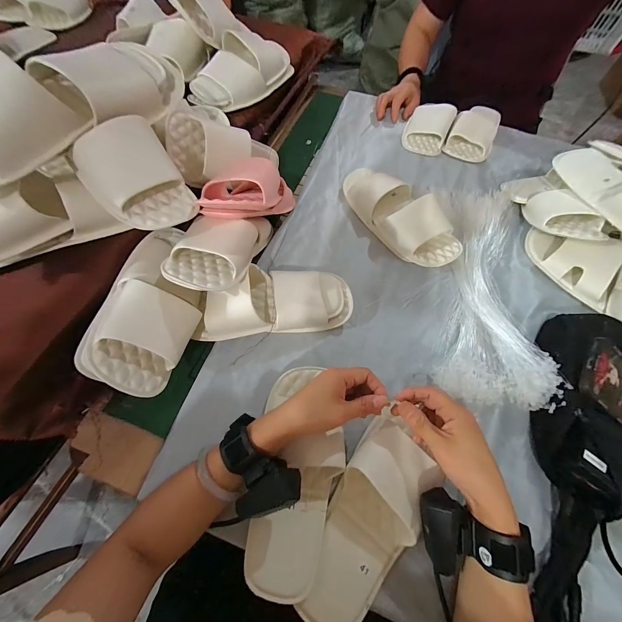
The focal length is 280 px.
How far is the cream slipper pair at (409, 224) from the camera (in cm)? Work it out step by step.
Opposite edges: (358, 169), (451, 262)
Physical size: about 23.7 cm
Size in the image = sqrt((451 - 358)^2 + (262 - 169)^2) = 132 px
Depth = focal length * physical size / size in the image = 280 * 23.7 / 132 = 50.3 cm
